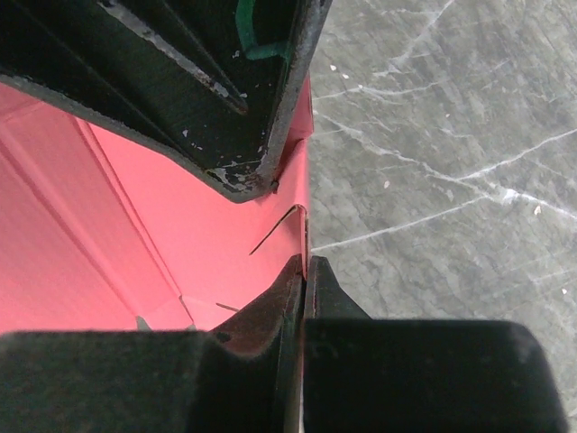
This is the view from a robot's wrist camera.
(1) Give me the depth of point (x=435, y=41). [centimetres]
Solution: 29.3
(2) Which of these is closer to the viewer: point (x=82, y=69) or point (x=364, y=227)?
Solution: point (x=82, y=69)
(3) Which is at less depth: point (x=381, y=54) or point (x=286, y=249)?
Solution: point (x=286, y=249)
(4) What is the depth value of point (x=126, y=182) (centimetres)?
Solution: 17.4
(5) How far off is point (x=387, y=28) from whoever took this picture (centimetres)?
Solution: 28.7
(6) Measure the straight-line distance from point (x=286, y=249) to point (x=126, y=182). [centimetres]
Solution: 7.9
